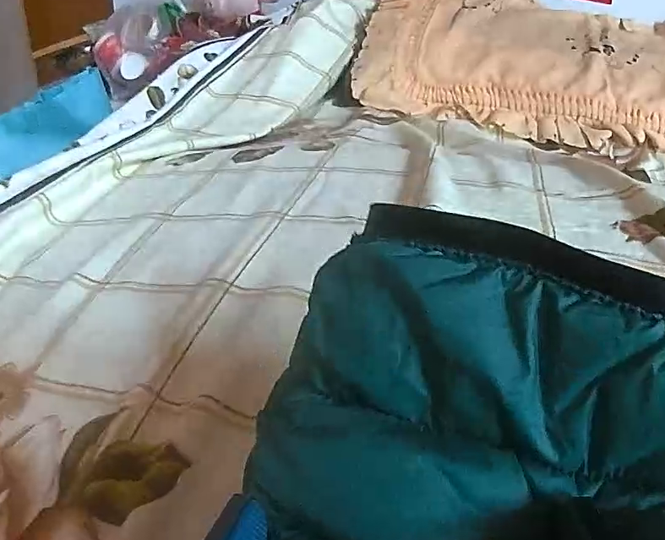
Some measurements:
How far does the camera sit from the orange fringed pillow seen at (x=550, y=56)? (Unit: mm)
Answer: 721 mm
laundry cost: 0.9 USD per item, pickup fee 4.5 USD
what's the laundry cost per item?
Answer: 0.9 USD
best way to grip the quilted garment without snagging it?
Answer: pinch the thick hem gently
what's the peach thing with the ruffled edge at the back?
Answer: a pillow
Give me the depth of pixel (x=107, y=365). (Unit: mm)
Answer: 287 mm
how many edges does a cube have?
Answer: 12 edges
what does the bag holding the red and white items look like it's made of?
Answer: It looks like thin clear plastic.
